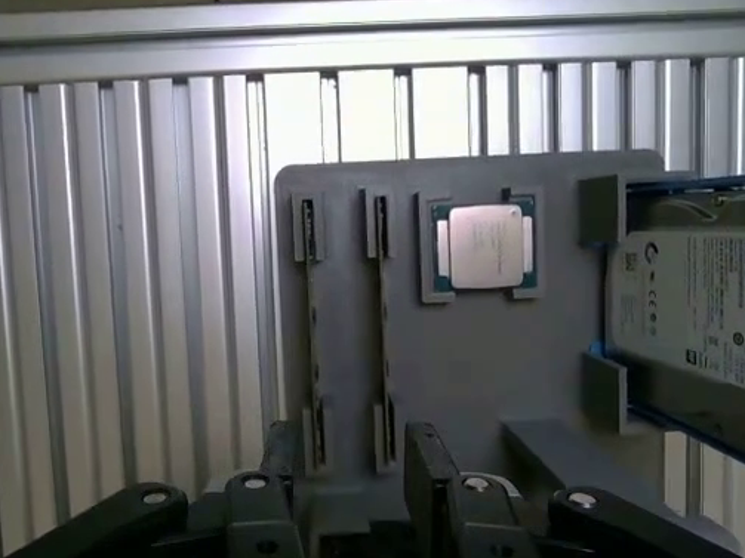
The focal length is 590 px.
> Grasp planning: width of the square silver processor chip @ [488, 239] in centimetres?
3.9 cm
